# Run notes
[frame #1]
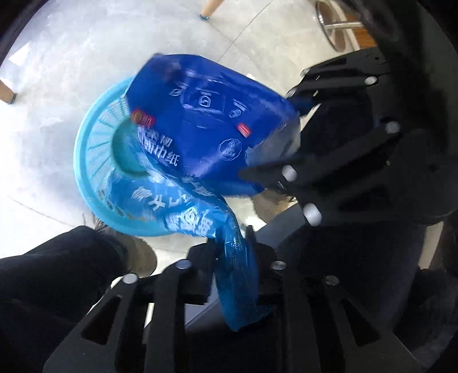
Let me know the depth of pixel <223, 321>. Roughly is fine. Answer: 11 centimeters
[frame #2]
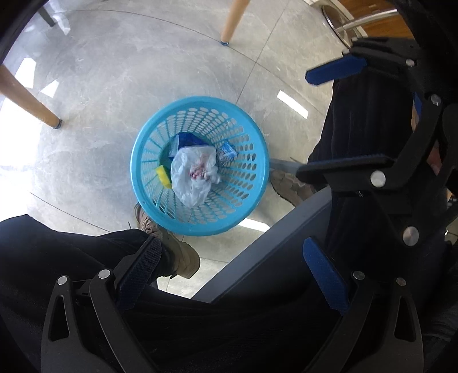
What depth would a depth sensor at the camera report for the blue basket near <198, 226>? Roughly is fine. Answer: 33 centimeters
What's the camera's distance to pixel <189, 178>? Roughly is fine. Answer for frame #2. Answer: 42 centimeters
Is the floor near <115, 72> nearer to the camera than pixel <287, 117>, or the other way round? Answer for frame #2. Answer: the floor near <115, 72>
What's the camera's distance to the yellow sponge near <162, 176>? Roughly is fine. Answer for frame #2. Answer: 42 centimeters
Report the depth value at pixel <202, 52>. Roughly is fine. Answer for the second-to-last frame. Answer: 42 centimeters
